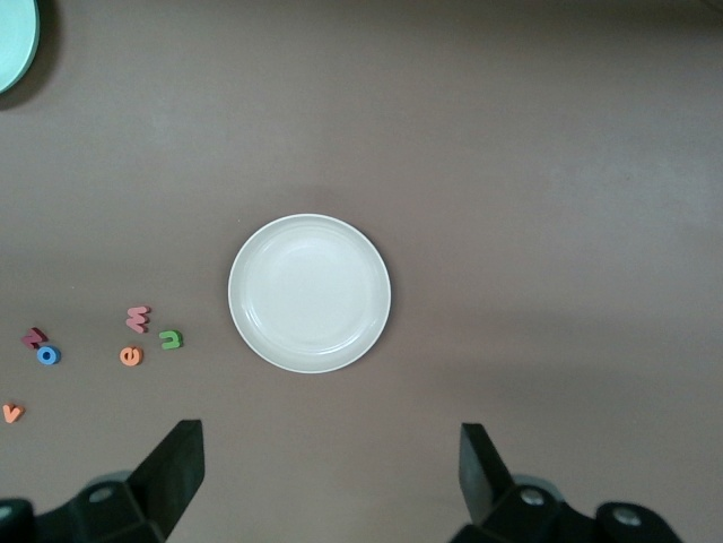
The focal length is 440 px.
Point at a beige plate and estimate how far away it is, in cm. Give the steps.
Position in the image: (308, 294)
Edge pixels: (228, 294), (391, 294)
Size in pixels = 391 - 228 = 163 px
True size ~ 20.0 cm
Distance = focal length * true size / size in pixels = 440 * 20.0 / 163 = 54.0 cm
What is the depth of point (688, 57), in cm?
50.6
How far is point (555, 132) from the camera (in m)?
0.522
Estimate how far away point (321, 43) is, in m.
0.514
